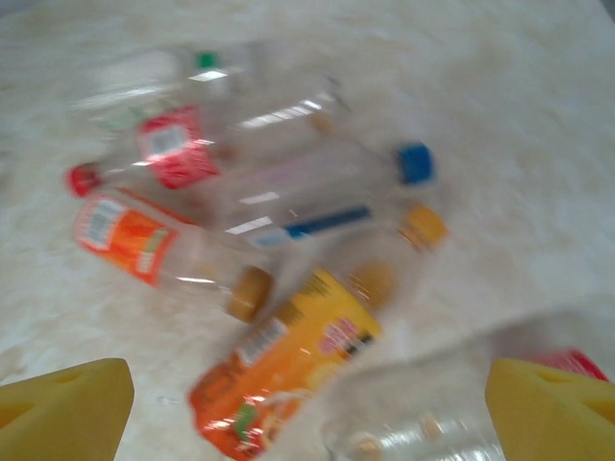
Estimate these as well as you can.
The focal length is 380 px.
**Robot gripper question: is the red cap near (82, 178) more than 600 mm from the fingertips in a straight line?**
nope

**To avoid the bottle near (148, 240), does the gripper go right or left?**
right

